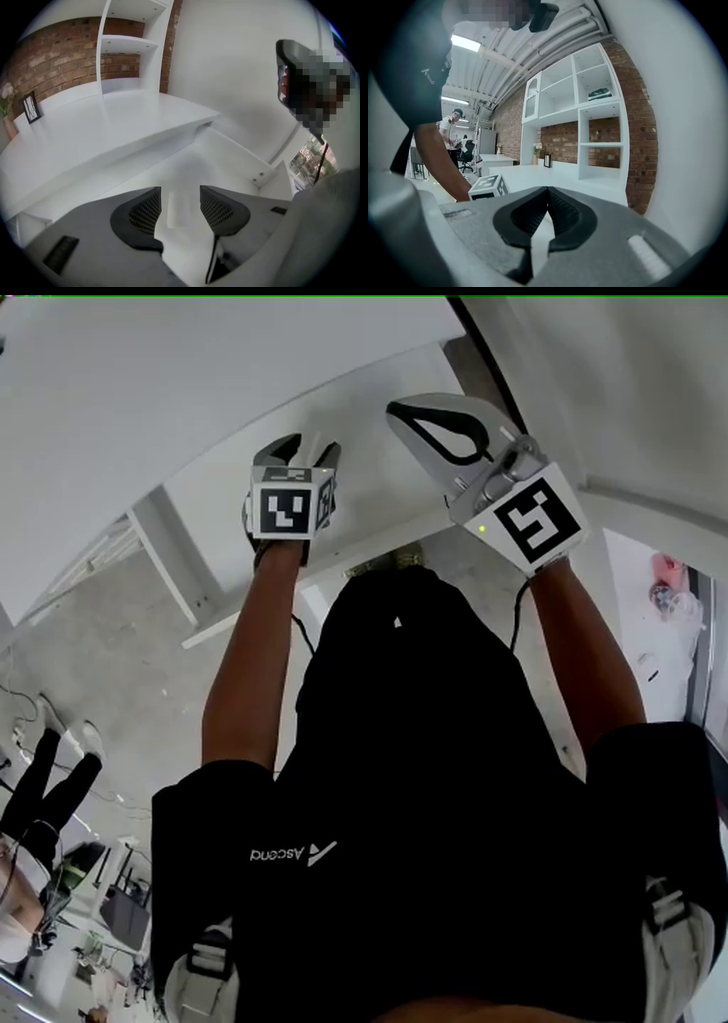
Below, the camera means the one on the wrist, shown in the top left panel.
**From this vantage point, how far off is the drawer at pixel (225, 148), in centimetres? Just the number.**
24.1

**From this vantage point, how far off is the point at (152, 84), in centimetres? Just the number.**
42.1

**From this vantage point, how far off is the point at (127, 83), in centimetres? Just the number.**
45.1

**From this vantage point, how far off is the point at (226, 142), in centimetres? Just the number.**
23.2

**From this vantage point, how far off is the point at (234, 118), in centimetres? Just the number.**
51.0

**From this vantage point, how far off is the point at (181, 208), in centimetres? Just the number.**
14.7

